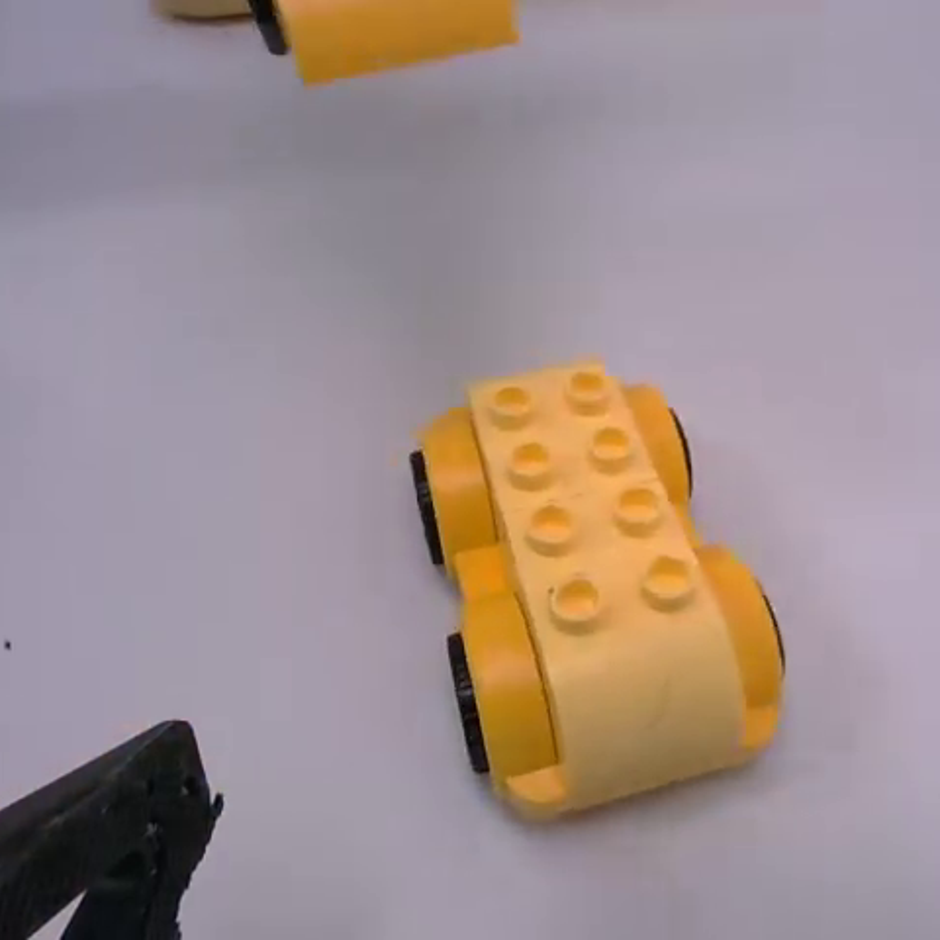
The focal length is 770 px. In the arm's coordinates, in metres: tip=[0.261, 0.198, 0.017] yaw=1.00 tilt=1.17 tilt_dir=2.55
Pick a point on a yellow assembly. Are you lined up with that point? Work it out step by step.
Yellow assembly: at (615, 651)
Where the gripper would land if lowered vertically: (573, 880)
Gap right in the image: about 0.006 m
Gap up in the image: about 0.025 m
Image right, in the arm's axes = (cos(yaw), sin(yaw)) = (cos(1.00), sin(1.00)) = (0.540, 0.841)
Image up, in the arm's axes = (-sin(yaw), cos(yaw)) = (-0.841, 0.540)
Move = gap right * image right + gap up * image up = 0.006 * (0.540, 0.841) + 0.025 * (-0.841, 0.540) = (-0.018, 0.019) m
New position = tip + move = (0.261, 0.198) + (-0.018, 0.019) = (0.243, 0.217) m
Length of the move = sqrt((-0.018)^2 + 0.019^2) = 0.026 m
Lined up (within 0.02 m)? 0.026 >= 0.02, so no
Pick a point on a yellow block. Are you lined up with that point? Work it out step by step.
Yellow block: at (335, 38)
Where the gripper would land if lowered vertically: (573, 880)
Gap right in the image: about -0.035 m
Gap up in the image: about 0.080 m
Image right, in the arm's axes = (cos(yaw), sin(yaw)) = (cos(1.00), sin(1.00)) = (0.540, 0.841)
Image up, in the arm's axes = (-sin(yaw), cos(yaw)) = (-0.841, 0.540)
Move = gap right * image right + gap up * image up = -0.035 * (0.540, 0.841) + 0.080 * (-0.841, 0.540) = (-0.086, 0.014) m
New position = tip + move = (0.261, 0.198) + (-0.086, 0.014) = (0.175, 0.212) m
Length of the move = sqrt((-0.086)^2 + 0.014^2) = 0.087 m
Lined up (within 0.02 m)? 0.087 >= 0.02, so no
